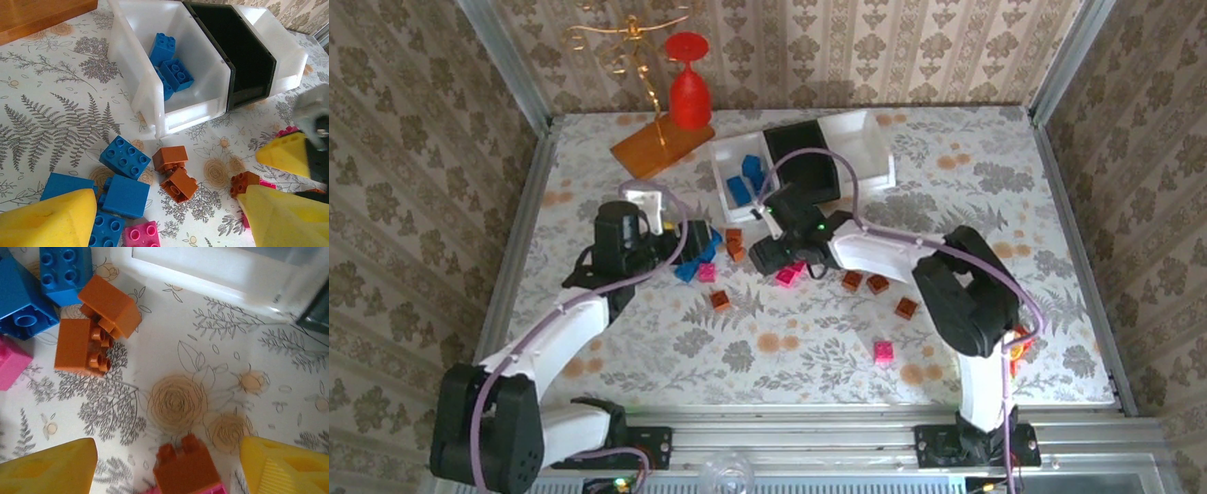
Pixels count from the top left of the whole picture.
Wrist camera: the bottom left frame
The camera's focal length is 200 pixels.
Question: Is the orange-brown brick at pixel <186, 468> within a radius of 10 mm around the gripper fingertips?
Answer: nope

